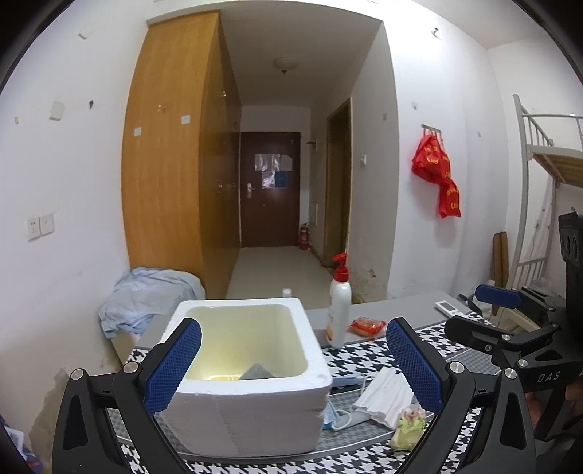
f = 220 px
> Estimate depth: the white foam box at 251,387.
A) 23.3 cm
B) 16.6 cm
B
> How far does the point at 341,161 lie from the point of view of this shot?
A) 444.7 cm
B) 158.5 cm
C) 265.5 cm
C
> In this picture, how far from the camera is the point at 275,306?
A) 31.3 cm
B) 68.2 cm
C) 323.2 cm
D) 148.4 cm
A
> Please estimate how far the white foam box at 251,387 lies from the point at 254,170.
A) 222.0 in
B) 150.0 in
B
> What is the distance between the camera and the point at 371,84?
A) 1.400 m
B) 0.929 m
A
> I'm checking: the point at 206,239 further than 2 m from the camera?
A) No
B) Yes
A
